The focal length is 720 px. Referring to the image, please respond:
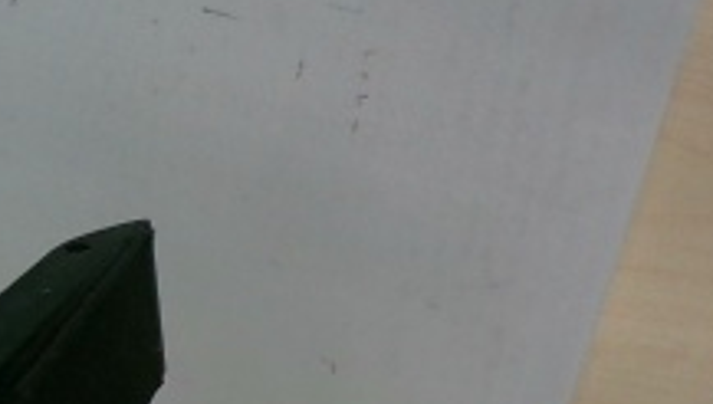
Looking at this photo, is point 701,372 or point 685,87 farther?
point 701,372

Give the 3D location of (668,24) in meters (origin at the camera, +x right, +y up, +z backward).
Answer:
(0.119, 0.067, -0.268)

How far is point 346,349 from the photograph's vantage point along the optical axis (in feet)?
1.032

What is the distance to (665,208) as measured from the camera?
0.974 ft

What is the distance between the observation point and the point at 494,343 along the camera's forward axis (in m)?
0.304

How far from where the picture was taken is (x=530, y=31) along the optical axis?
0.276m

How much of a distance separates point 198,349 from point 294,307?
1.98 inches

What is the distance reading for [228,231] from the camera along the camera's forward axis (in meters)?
0.312

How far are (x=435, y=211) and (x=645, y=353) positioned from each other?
0.115 metres

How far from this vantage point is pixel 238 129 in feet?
0.992

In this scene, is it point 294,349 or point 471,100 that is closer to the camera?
point 471,100

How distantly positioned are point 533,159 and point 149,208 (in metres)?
0.166

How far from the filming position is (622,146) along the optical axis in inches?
11.00

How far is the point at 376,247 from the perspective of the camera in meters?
0.303

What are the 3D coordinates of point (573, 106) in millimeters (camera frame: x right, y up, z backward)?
(85, 37, -279)

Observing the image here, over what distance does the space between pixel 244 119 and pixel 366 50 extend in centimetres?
5.8

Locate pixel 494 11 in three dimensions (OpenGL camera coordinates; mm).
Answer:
(54, 74, -277)

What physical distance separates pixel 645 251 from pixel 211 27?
0.672 ft

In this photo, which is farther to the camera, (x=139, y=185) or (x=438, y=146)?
(x=139, y=185)

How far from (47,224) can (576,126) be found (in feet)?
0.768

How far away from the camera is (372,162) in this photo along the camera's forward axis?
296mm
